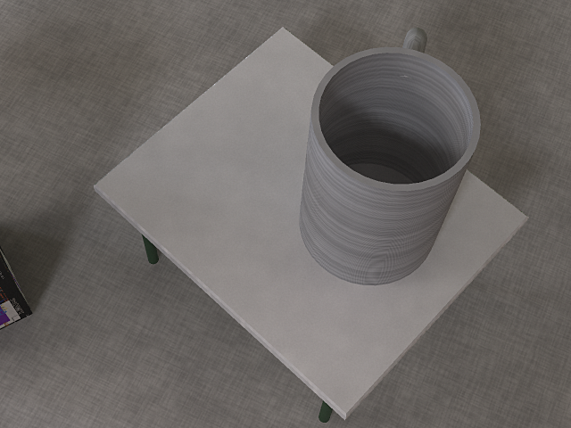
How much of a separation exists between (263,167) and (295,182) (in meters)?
0.019

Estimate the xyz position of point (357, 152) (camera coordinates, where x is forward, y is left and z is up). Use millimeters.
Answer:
(454, -36, 31)

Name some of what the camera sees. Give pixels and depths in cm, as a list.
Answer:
- mug (385, 141): 44.4 cm

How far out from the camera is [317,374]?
41.9cm

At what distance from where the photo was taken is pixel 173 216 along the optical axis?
45.2 centimetres

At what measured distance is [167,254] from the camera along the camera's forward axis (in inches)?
17.56

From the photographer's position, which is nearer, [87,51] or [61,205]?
[61,205]

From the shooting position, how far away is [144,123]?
22.88 inches

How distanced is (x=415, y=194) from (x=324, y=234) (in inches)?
2.66

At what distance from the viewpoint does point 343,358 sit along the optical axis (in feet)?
1.386

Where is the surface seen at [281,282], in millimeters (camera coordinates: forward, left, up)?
(439, 2, -33)

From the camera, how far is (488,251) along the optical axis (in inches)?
17.71

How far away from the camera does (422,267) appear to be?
445mm

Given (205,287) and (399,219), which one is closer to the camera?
(399,219)

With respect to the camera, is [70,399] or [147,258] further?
[147,258]

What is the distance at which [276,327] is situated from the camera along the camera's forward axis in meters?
0.428

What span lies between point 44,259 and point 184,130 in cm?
13.0

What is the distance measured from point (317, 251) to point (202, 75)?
210 mm
